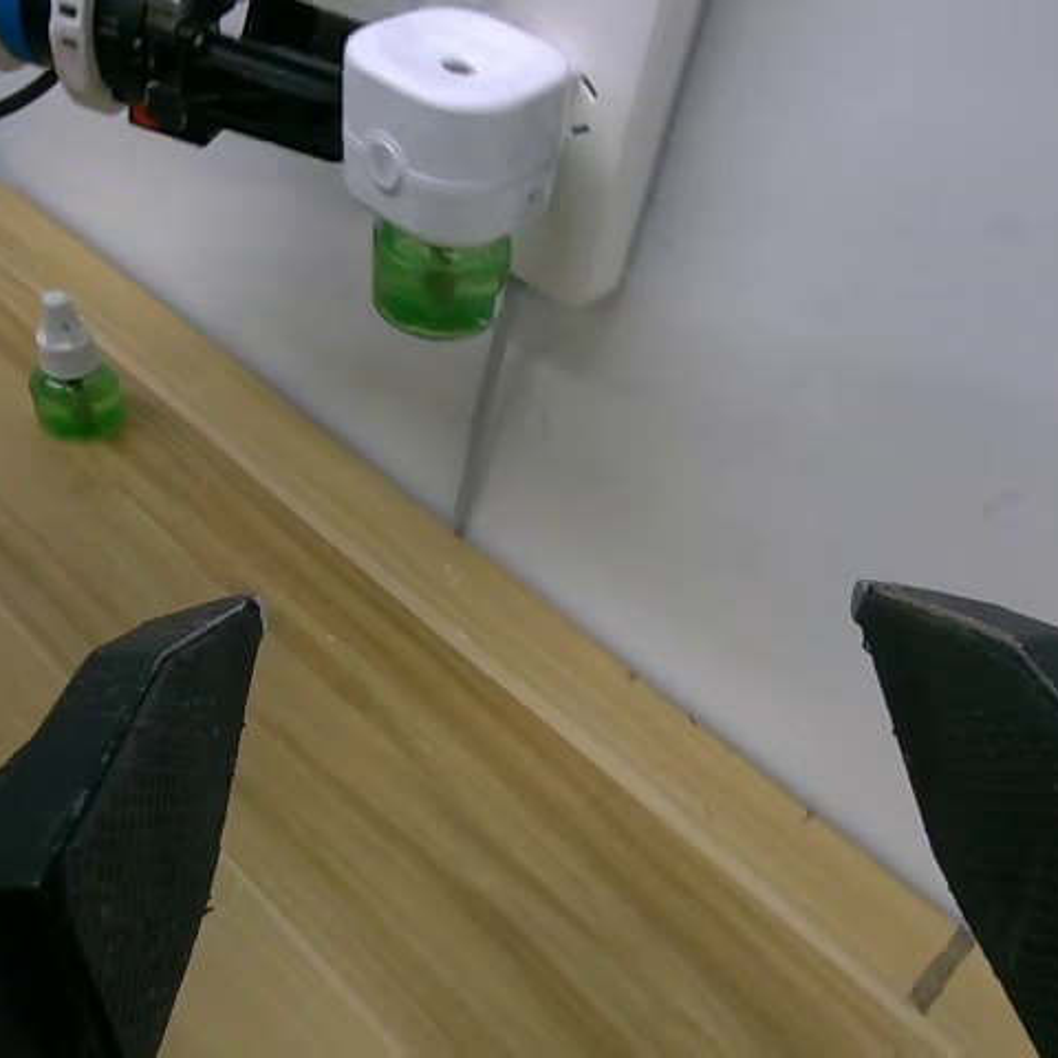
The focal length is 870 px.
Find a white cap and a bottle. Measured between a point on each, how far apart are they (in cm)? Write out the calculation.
White cap: at (457, 98), depth: about 21.5 cm
Bottle: at (76, 386), depth: about 44.6 cm
Gap across the image: about 20.9 cm
Depth gap = 44.6 - 21.5 = 23.1 cm
Distance = sqrt(gap across the image^2 + depth gap^2) = sqrt(20.9^2 + 23.1^2) = 31.2 cm
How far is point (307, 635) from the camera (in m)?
0.41
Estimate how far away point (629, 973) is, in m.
0.32
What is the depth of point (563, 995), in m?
0.31
